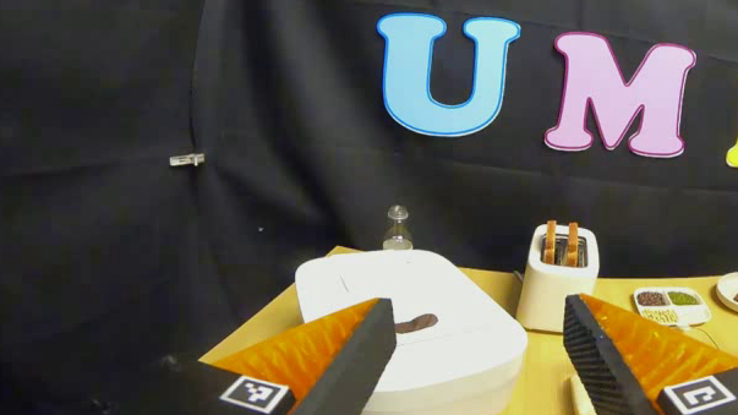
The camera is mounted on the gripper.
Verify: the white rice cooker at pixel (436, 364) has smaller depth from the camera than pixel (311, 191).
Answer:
yes
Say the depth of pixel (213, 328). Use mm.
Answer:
1119 millimeters
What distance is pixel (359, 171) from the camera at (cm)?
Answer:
93.5 centimeters
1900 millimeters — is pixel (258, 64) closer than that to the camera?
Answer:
yes
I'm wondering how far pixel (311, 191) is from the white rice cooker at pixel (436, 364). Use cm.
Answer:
72.0 centimeters
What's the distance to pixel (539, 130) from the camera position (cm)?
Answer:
78.2 centimeters
